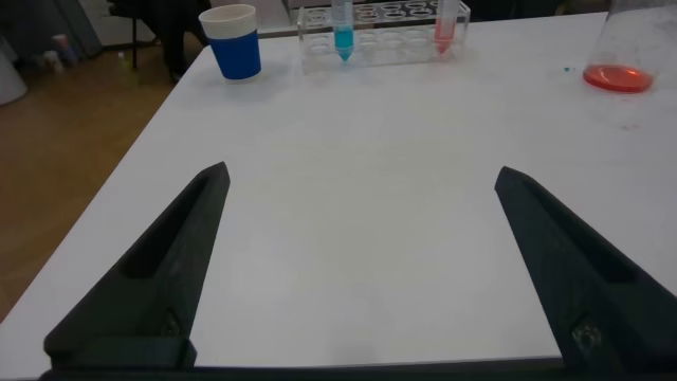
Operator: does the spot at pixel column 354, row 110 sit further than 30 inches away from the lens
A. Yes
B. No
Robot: B.
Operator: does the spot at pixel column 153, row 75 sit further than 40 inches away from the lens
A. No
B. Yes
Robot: B.
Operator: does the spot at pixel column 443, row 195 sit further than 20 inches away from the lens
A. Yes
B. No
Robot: B.
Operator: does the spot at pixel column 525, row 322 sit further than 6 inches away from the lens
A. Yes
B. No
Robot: A.
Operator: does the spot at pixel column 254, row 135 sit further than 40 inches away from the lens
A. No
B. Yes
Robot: A.
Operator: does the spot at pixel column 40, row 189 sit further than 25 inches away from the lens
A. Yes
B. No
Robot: A.
